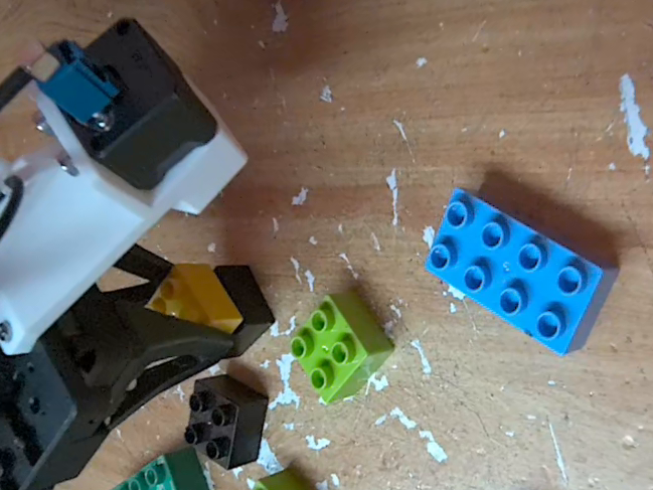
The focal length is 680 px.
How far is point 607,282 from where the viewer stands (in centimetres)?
21.8

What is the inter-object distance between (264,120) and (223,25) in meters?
0.05

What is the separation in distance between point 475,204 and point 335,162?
0.09m

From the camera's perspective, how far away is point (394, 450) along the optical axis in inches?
11.40

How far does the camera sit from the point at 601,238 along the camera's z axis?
23.0cm

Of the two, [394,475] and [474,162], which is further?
[394,475]

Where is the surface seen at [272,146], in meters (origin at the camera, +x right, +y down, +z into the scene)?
(-0.023, -0.042, 0.338)

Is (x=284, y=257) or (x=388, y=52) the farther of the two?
(x=284, y=257)

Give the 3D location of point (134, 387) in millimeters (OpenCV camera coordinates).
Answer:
(-81, 60, 313)

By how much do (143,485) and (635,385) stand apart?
0.859ft

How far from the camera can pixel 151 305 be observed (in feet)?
1.06

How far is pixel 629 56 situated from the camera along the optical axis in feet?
0.74

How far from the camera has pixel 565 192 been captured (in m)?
0.24

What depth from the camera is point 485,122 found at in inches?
10.32

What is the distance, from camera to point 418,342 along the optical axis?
0.925 ft

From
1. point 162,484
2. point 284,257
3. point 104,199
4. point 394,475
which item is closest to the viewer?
point 104,199

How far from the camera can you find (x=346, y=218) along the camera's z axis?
1.008 ft

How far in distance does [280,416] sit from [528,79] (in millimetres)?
187

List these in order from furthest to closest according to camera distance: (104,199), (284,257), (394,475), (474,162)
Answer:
(284,257)
(394,475)
(474,162)
(104,199)

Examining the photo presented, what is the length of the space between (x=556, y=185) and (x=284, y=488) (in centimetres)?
18.1

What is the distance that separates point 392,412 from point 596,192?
123 mm

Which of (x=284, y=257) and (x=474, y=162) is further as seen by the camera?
(x=284, y=257)

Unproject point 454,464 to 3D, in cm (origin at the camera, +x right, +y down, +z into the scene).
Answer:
(5.3, 8.5, 26.9)
